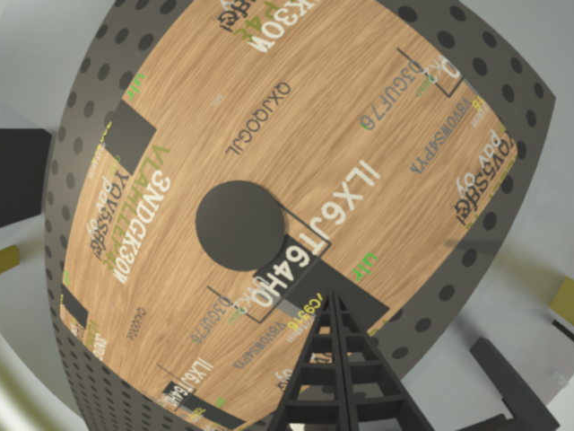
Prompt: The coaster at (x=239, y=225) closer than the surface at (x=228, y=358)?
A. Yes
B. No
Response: A

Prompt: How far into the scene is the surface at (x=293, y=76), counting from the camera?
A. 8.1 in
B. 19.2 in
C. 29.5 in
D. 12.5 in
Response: A

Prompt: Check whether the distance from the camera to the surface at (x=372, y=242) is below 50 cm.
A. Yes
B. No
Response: A

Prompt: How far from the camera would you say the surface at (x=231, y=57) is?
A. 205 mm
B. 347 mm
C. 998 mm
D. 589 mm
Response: A

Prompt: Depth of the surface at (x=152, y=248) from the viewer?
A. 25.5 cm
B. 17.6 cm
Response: A

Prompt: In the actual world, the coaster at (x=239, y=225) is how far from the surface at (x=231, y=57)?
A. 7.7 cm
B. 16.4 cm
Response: B

